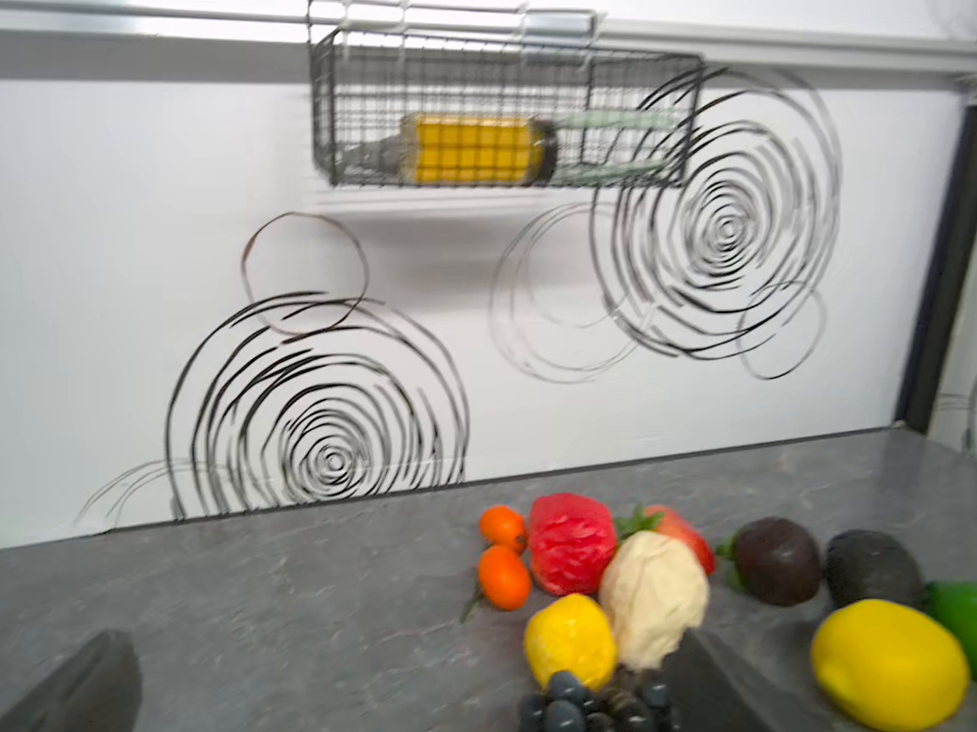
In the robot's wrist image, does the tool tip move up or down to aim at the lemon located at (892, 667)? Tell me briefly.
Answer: Down, in its own frame.
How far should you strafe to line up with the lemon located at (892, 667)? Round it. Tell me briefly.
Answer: Just about 28 cm right.
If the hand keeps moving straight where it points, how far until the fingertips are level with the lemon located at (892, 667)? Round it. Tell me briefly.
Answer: Roughly 15 cm.
